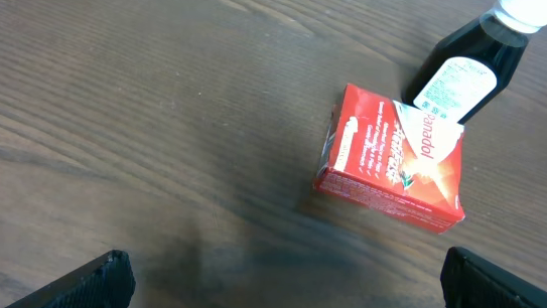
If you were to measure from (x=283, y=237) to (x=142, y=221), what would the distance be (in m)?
0.08

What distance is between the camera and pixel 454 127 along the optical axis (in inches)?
8.47

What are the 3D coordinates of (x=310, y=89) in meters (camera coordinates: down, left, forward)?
(-0.051, -0.029, 0.255)

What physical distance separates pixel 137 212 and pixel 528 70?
1.220 feet

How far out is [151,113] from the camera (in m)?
0.22

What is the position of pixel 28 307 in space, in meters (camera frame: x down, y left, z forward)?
(0.031, 0.049, 0.066)

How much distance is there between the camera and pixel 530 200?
237 millimetres

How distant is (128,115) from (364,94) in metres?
0.16

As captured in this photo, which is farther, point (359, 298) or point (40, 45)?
point (40, 45)

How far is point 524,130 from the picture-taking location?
272mm

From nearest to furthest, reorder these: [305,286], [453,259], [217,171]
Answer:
[453,259] → [305,286] → [217,171]

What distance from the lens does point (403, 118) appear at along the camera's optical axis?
0.21 meters

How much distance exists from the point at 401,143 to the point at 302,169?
0.07m

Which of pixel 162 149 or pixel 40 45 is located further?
pixel 40 45

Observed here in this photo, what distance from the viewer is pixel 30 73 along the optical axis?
0.22 m

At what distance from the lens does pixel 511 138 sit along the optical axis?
0.27m

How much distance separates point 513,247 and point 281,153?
168mm

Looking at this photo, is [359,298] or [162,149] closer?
[359,298]

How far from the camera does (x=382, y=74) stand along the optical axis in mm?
276

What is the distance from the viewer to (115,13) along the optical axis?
26.1cm

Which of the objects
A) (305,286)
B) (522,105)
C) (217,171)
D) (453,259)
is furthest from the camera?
(522,105)

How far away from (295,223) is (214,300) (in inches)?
2.47

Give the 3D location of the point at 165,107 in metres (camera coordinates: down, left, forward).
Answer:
(-0.032, 0.074, 0.225)
